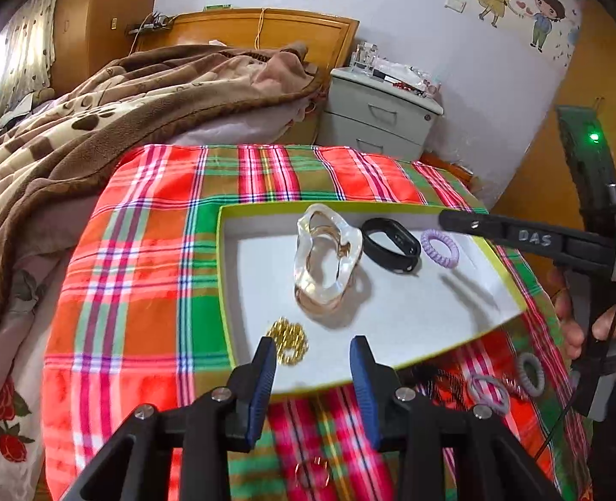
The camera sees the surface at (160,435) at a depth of 56 mm.
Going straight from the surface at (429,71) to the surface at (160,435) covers 1474 mm.
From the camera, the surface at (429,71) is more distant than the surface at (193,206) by 734 mm.
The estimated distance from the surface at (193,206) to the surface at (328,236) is 140 mm.
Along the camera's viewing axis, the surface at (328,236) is 252 mm out.
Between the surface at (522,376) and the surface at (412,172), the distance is 342 mm.
